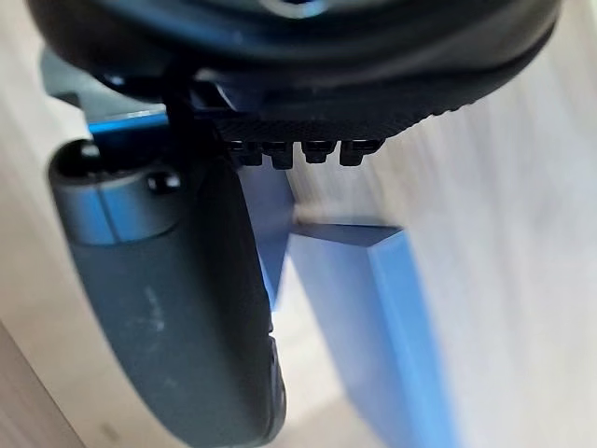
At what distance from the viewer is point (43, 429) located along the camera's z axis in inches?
12.38

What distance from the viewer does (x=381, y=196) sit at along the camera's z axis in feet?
0.669

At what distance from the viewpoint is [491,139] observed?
4.86 inches

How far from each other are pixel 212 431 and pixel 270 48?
0.081m

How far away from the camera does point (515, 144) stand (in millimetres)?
117

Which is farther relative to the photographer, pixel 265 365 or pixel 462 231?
pixel 462 231

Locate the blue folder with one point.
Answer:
(372, 317)

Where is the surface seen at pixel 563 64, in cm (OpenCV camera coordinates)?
(8.7, -5.4, 9.3)

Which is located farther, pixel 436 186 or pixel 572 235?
pixel 436 186

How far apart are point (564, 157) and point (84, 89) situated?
14.8 cm

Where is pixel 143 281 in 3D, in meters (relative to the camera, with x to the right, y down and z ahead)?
(-0.027, 0.009, 0.048)

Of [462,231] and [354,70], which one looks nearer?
[354,70]

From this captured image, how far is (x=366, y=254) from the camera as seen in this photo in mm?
185

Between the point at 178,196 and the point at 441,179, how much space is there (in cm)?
14.6

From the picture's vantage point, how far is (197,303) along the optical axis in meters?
0.053

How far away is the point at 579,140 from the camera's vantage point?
0.101 meters

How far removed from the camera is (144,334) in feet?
0.174

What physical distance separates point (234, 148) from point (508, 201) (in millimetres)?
123
